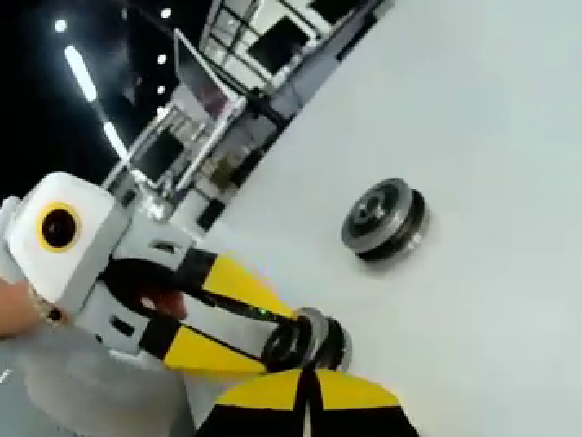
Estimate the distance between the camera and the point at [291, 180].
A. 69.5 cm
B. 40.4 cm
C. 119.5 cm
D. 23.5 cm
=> B. 40.4 cm
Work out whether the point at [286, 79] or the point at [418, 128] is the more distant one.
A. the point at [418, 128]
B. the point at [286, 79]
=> B. the point at [286, 79]
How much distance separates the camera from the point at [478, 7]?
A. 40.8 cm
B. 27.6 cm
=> B. 27.6 cm
